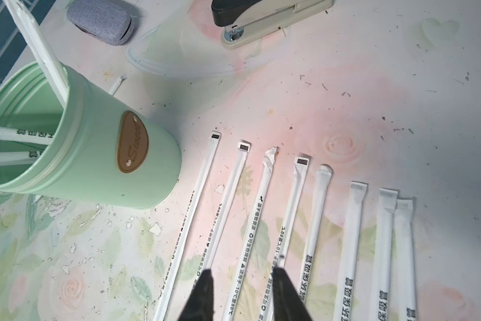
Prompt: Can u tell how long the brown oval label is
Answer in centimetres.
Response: approx. 5.4 cm

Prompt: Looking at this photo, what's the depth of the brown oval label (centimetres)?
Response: approx. 23.8 cm

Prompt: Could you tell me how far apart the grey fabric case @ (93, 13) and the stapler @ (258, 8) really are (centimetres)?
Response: approx. 30.8 cm

